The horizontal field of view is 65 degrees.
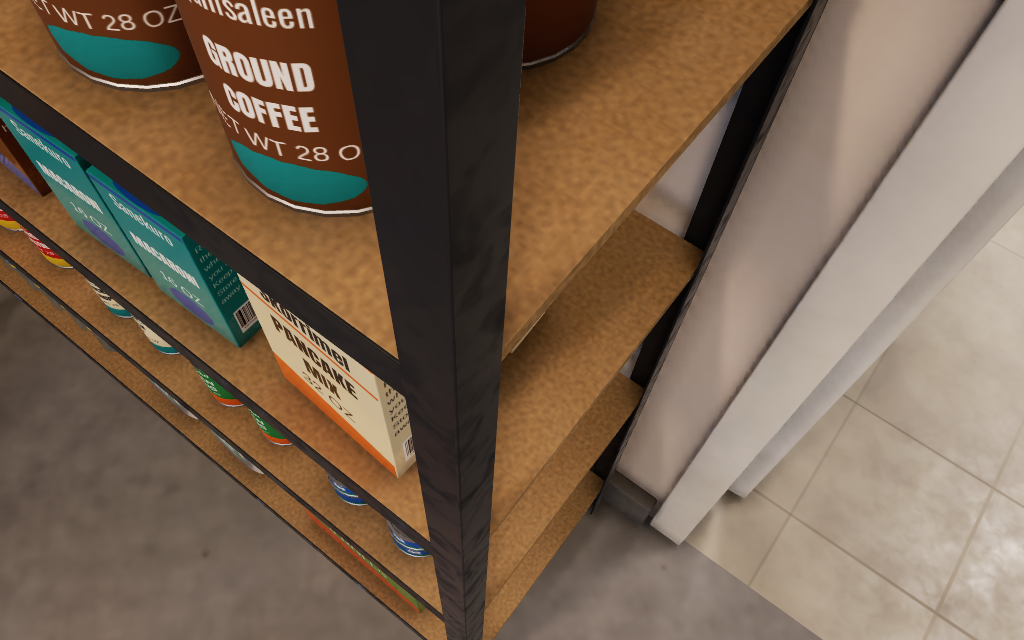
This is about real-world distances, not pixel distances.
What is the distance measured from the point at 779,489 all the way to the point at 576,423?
1027mm

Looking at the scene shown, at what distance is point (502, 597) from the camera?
1.376 m

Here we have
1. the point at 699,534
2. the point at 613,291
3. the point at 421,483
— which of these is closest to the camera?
the point at 421,483

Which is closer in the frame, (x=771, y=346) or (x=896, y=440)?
(x=771, y=346)

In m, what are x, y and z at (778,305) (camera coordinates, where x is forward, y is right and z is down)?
(0.898, 0.297, -0.016)

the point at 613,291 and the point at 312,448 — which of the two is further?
the point at 613,291

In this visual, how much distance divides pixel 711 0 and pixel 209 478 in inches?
54.28

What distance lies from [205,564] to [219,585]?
50 millimetres

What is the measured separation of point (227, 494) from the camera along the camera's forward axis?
1566mm

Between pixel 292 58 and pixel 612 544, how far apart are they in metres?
1.358

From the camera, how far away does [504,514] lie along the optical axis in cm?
69.8

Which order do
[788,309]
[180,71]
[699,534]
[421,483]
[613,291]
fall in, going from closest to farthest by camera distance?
[180,71]
[421,483]
[613,291]
[788,309]
[699,534]

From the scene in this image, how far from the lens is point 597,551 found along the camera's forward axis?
1.541 meters

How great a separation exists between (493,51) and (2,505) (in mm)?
1696

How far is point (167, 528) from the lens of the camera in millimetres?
1528

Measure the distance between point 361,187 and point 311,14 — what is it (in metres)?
0.109

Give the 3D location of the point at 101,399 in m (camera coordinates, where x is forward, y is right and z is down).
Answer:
(1.653, -0.844, 0.163)

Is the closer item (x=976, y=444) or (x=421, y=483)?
(x=421, y=483)

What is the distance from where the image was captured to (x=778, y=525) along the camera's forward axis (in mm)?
1582

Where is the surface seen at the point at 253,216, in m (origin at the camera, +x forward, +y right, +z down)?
(0.428, -0.137, -0.055)

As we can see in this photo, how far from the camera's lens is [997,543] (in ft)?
5.191

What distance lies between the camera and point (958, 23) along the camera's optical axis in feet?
1.854

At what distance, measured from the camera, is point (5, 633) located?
4.674 feet
